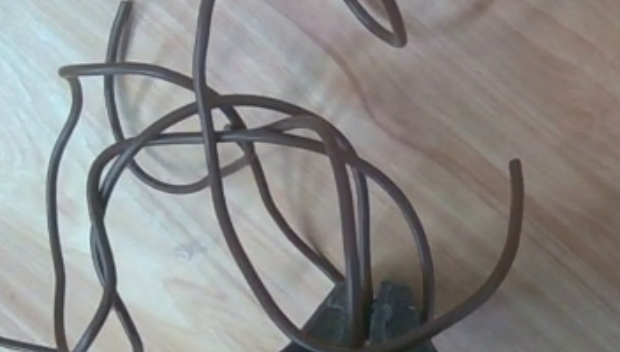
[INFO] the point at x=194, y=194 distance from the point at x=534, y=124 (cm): 7.7
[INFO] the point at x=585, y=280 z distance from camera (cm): 12.7
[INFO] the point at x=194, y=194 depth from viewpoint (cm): 16.5
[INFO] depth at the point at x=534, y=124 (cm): 12.0
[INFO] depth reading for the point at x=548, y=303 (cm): 13.2
